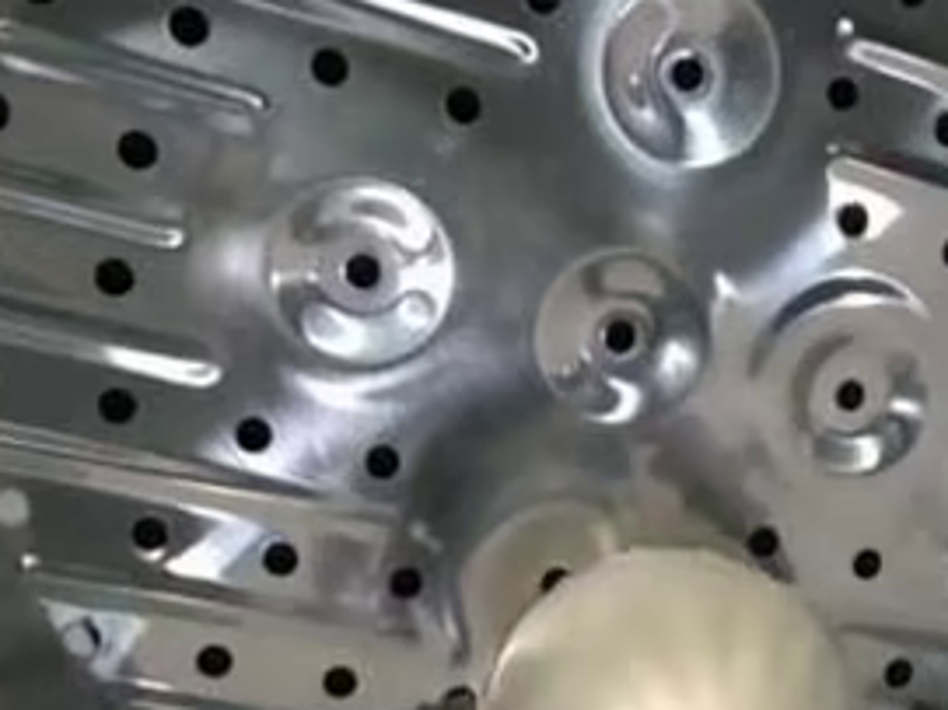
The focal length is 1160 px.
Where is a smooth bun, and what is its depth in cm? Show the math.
Location: (662, 701)
Edge pixels: (484, 690), (855, 690)
Size in the image = 855 − 484 = 371 px
Physical size ≈ 7.7 cm
Depth = focal length × physical size ÷ size in the image = 1160 × 7.7 ÷ 371 = 24.1 cm
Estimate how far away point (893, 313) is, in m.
0.238
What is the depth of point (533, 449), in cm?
23.1
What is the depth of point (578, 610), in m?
0.243
